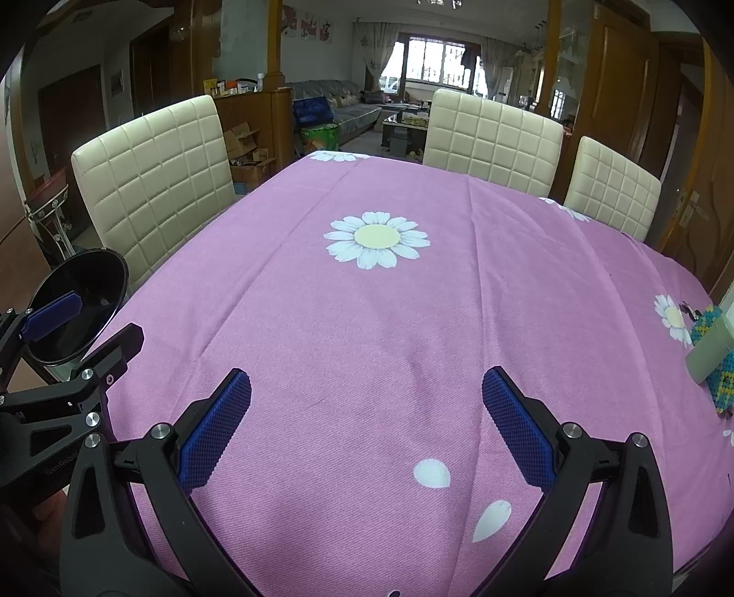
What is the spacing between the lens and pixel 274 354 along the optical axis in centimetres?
23.6

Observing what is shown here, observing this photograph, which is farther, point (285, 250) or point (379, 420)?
point (285, 250)

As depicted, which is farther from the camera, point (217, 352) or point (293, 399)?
point (217, 352)

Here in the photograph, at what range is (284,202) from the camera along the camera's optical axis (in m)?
0.44

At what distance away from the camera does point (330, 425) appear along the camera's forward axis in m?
0.19

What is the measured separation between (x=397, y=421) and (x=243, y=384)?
0.14m

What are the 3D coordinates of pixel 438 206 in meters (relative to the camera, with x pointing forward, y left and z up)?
(0.460, -0.124, 0.151)

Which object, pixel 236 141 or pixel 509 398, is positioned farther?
pixel 236 141

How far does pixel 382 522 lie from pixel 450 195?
1.687ft

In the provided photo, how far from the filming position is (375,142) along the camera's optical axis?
134.21 inches

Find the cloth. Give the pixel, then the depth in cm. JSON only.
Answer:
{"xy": [367, 322], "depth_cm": 27.0}

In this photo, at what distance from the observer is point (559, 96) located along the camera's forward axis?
4.973 ft

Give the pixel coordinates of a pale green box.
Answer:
[714,354]

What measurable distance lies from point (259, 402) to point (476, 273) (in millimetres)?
282

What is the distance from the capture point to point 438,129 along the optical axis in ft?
2.25

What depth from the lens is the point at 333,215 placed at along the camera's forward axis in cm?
41.3

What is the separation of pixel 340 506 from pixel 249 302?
0.697 feet

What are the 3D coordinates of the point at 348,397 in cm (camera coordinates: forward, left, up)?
(21.3, 1.4, -8.1)

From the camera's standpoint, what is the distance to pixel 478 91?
13.813ft
